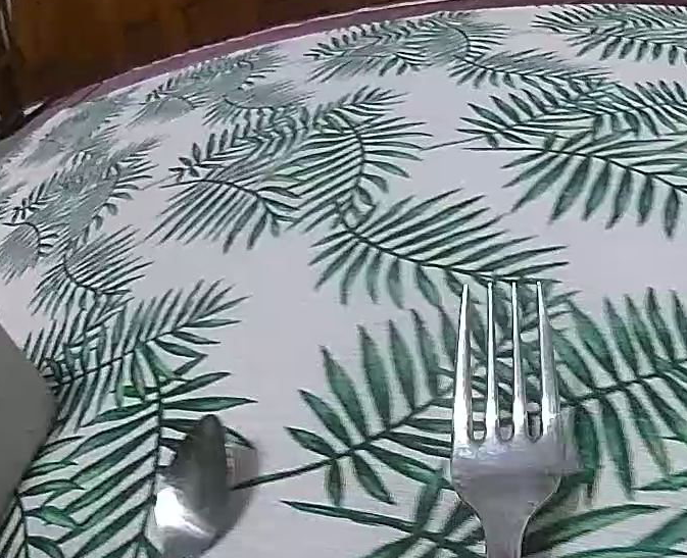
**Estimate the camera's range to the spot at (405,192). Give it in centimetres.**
Its depth is about 29.4 centimetres.

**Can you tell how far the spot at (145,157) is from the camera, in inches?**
Maybe 19.0 inches.

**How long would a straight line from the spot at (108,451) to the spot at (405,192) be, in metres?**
About 0.171 metres, straight-line.

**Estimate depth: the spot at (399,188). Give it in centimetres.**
It's about 29.9 centimetres away.

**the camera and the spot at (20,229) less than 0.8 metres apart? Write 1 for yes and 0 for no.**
1

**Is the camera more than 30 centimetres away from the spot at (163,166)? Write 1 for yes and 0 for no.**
1

